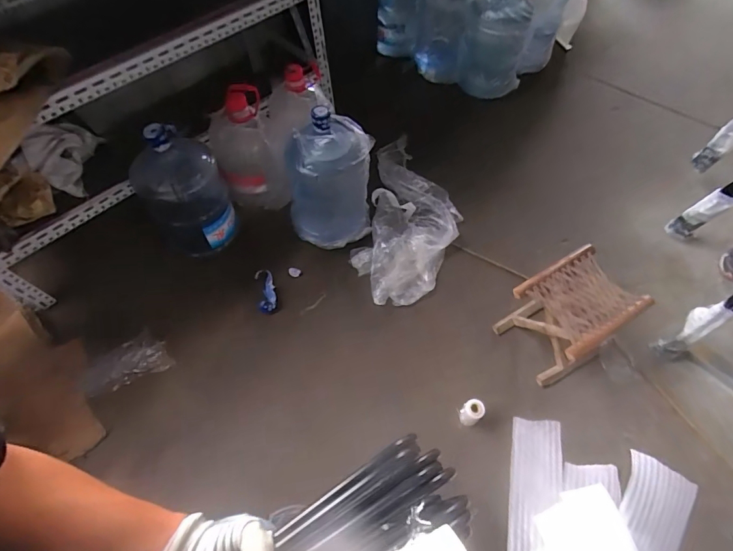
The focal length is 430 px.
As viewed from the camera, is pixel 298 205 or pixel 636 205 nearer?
pixel 298 205

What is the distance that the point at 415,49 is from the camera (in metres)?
2.013

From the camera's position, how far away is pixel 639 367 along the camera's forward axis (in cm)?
127.2

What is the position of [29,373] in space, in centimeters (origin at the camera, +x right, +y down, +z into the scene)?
(-105.8, 30.6, 134.8)

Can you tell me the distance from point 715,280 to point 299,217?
1411 mm

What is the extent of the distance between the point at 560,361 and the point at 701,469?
16.97 inches

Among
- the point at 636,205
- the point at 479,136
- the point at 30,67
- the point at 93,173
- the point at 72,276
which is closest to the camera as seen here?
the point at 30,67

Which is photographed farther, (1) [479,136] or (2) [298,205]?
(1) [479,136]

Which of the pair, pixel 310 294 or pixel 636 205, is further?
pixel 636 205

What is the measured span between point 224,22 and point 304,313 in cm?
91.4

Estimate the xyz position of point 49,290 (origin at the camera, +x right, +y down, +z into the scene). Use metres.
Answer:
(-1.051, 0.051, 1.425)

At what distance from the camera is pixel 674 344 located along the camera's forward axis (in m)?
1.248

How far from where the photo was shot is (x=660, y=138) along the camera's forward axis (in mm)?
1728

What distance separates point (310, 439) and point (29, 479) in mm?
1110

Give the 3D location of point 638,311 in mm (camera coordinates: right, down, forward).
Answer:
(711, 93, 1123)

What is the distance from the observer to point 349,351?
1.439 m

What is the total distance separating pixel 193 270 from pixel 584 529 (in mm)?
1359

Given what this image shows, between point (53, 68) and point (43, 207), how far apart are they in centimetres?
40.0

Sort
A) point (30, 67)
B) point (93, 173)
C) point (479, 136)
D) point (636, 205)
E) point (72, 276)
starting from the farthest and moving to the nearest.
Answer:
1. point (479, 136)
2. point (636, 205)
3. point (72, 276)
4. point (93, 173)
5. point (30, 67)

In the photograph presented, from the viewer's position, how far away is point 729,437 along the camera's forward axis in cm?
117.0

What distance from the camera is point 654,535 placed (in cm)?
107.7

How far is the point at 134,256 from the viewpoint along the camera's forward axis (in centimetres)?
143.3

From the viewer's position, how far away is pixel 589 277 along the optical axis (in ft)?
3.921
